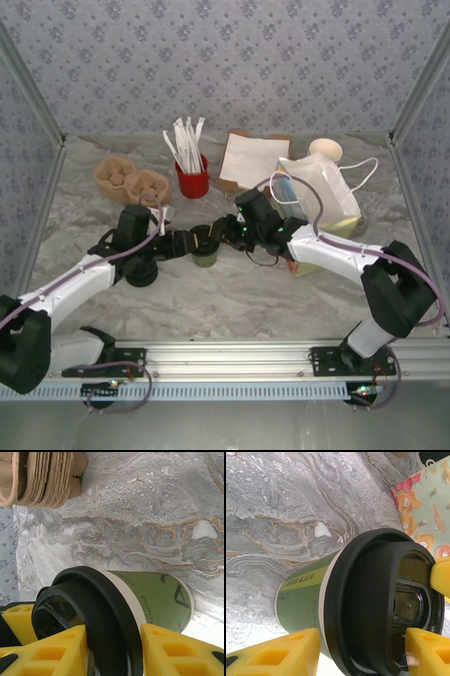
Q: Determine the axial distance between the fingertips and the olive-green cup located at column 302, row 606.
A) 1.7 inches
B) 1.0 inches
A: B)
Q: In which direction and by how much should the end effector translate sideways to align with the olive-green cup located at column 302, row 606?
A) 1.5 inches right
B) 1.5 inches left
A: B)
Q: how far do my fingers have to go to hit the black lid located at column 367, row 606, each way
Answer in inches.
A: 0.1 inches right; 0.8 inches up; 0.0 inches forward
